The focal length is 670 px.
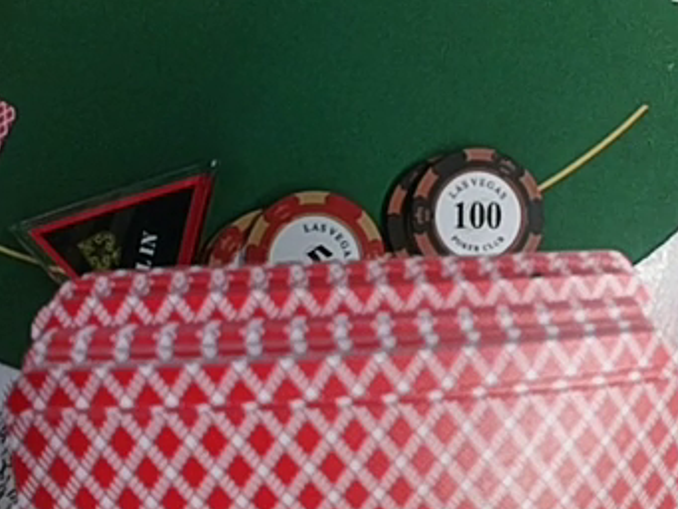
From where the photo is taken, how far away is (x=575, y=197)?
0.198 meters

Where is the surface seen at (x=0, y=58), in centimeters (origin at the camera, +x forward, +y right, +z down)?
(19.8, -11.3, -6.5)

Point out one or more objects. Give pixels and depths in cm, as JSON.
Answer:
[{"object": "dark triangular marker button", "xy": [132, 225], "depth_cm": 19.6}]

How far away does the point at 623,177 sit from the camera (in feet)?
0.649

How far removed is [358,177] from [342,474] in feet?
0.493

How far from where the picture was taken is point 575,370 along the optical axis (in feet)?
0.183

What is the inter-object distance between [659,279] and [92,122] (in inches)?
7.41

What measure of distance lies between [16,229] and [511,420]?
0.187m

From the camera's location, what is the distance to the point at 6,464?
207mm

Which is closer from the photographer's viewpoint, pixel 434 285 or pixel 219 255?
pixel 434 285

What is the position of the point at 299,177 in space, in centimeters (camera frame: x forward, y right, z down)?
(19.9, -1.2, -2.3)

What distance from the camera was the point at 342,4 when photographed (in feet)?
0.644

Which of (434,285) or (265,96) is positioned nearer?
(434,285)

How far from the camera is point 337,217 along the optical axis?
0.623 feet

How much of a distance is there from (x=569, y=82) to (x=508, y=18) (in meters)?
0.028

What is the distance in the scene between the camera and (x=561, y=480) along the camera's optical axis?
0.056 meters

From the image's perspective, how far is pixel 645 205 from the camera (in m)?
0.198

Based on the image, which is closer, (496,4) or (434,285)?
(434,285)
